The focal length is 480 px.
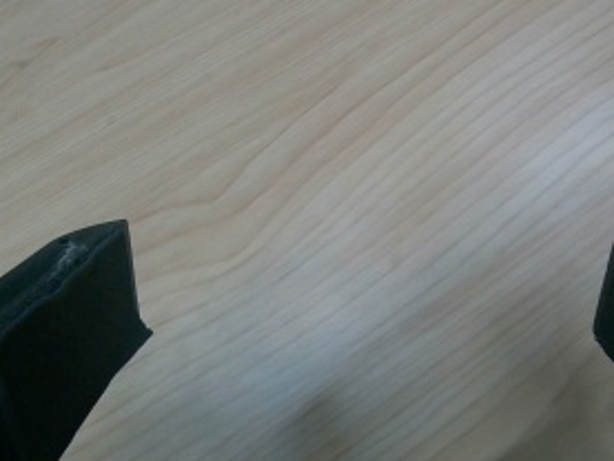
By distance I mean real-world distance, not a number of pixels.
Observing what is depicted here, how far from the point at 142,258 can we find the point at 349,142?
0.080 metres

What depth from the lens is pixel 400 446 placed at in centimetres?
11.2

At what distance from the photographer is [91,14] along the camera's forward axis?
260 mm

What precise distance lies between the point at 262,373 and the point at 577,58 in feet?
0.445

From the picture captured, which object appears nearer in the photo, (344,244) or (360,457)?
(360,457)

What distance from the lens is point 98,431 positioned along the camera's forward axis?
0.138 metres

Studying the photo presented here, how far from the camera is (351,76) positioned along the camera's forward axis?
0.176 meters

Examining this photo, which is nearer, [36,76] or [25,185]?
[25,185]

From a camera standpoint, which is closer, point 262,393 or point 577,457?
point 577,457

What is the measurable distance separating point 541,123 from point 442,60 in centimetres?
4.3

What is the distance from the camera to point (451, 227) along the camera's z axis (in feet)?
0.441

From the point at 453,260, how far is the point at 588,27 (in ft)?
0.306

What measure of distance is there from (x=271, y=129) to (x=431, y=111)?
0.186 feet

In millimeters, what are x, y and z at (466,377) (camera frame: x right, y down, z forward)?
(38, 35, 114)

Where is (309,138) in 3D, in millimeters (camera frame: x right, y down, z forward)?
(1, -32, 167)

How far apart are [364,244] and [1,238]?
0.485ft

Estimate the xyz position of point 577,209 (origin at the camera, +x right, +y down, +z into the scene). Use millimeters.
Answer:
(72, -6, 125)

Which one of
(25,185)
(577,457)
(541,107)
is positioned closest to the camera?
(577,457)

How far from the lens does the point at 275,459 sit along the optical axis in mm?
119

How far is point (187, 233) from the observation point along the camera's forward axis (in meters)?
0.163

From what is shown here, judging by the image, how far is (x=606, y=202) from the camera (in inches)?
4.87

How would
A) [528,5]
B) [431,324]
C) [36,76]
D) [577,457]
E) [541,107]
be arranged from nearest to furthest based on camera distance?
1. [577,457]
2. [431,324]
3. [541,107]
4. [528,5]
5. [36,76]

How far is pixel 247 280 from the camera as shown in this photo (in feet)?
0.483
